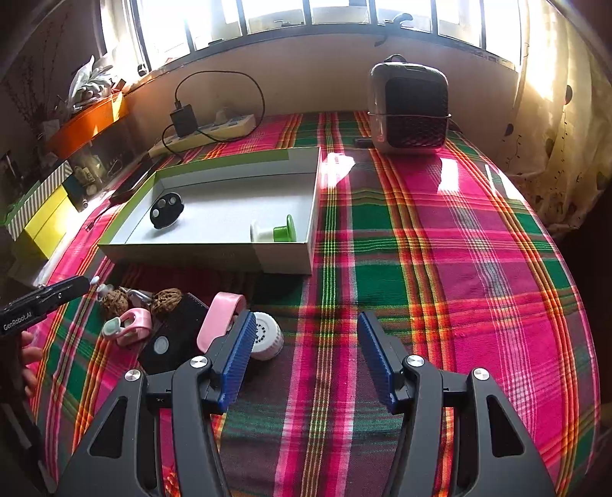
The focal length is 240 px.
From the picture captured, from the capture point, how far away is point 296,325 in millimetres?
151

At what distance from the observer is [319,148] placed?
0.236 meters

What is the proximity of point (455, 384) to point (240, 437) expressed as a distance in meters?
0.118

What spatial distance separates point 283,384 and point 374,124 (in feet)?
1.006

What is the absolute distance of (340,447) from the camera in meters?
0.097

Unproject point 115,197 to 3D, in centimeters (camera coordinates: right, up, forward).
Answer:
(-34.5, 10.8, 31.6)

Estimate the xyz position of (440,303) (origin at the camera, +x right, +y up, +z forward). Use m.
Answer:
(0.097, -0.034, 0.146)

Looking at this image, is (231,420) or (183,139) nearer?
(231,420)

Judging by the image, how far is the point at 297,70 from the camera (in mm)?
392

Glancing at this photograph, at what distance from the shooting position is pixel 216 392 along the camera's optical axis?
0.213ft

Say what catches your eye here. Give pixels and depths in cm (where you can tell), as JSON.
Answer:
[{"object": "plaid tablecloth", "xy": [440, 237], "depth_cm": 18.5}, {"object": "small grey heater", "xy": [409, 109], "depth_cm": 22.9}, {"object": "white tray", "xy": [214, 250], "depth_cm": 16.7}, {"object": "orange tray", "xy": [86, 124]}]

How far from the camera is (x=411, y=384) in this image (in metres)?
0.067

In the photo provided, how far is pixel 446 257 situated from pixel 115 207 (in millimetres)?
484

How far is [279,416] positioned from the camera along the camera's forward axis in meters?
0.113

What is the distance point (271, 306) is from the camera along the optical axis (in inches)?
6.41

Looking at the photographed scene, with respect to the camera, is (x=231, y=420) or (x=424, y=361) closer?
(x=424, y=361)

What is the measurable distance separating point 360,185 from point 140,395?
0.841 feet

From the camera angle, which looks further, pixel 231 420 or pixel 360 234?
pixel 360 234
